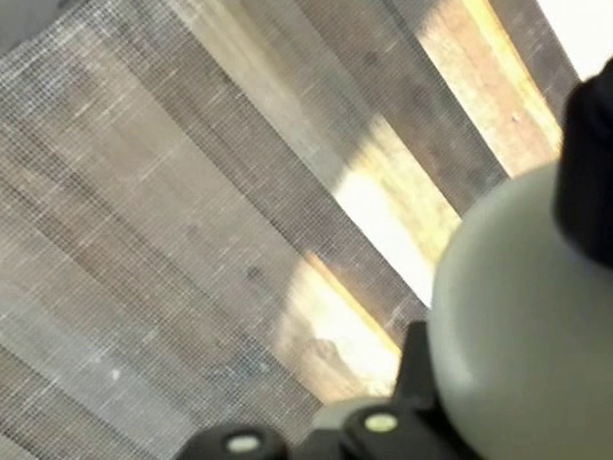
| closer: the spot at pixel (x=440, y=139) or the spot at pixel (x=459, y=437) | The spot at pixel (x=459, y=437). |
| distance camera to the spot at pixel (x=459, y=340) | 12.8 cm. |
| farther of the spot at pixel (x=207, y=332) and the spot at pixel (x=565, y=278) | The spot at pixel (x=207, y=332). |
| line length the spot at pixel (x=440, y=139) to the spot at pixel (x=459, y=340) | 22.2 cm. |
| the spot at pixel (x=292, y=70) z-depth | 31.1 cm. |
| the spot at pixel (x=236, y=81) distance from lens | 30.3 cm. |
